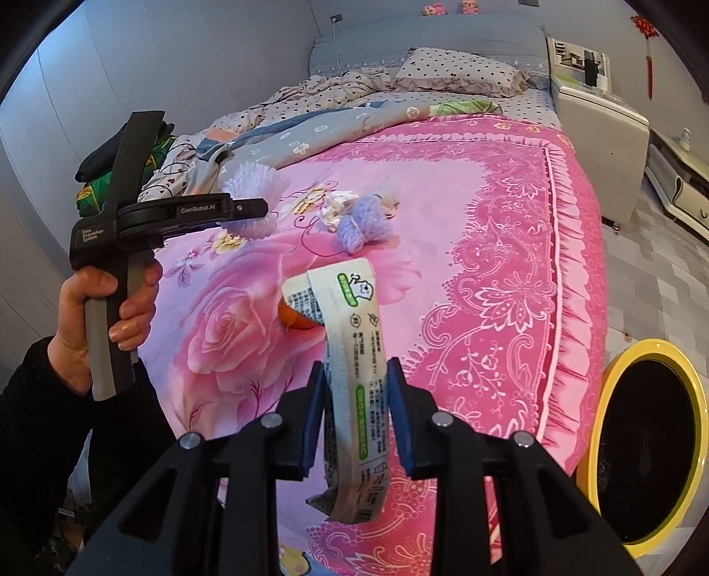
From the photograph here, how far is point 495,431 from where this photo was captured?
0.522 ft

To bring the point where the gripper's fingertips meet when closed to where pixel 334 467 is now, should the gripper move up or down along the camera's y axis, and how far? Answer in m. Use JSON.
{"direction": "down", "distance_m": 0.032}

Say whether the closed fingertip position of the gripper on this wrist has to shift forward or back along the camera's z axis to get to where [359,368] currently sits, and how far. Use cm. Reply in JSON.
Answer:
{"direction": "back", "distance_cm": 2.8}

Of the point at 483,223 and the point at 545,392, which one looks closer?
the point at 545,392

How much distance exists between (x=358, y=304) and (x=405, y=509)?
0.141 meters

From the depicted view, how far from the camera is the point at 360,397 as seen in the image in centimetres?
10.0

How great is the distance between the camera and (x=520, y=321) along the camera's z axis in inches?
8.16

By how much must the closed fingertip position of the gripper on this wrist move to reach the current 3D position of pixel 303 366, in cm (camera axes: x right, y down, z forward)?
(-4.6, 2.1, 10.8)

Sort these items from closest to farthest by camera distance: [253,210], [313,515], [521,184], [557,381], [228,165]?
[313,515] < [557,381] < [253,210] < [521,184] < [228,165]

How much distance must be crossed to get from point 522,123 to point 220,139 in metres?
1.183

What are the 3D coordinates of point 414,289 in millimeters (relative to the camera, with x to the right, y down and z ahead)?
(60, -13, 269)

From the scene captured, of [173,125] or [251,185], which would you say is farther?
[173,125]

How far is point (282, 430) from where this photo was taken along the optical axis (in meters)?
0.075

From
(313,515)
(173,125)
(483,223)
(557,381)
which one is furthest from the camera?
(173,125)

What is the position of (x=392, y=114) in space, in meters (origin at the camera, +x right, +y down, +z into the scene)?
(0.114, -0.560, 0.666)

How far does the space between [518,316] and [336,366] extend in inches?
7.45

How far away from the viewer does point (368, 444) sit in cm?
9.9

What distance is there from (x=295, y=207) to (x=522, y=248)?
0.384 meters

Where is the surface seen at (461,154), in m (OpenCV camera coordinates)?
(0.212, -0.293, 0.455)

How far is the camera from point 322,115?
84.8 centimetres

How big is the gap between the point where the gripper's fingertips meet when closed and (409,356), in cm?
10.6

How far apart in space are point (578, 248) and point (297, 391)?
35.5cm

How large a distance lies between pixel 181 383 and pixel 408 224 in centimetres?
35.2

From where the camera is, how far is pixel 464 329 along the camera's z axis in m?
0.221

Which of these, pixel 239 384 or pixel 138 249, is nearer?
pixel 138 249

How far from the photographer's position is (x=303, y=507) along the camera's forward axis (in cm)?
15.5

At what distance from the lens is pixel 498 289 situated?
0.239 m
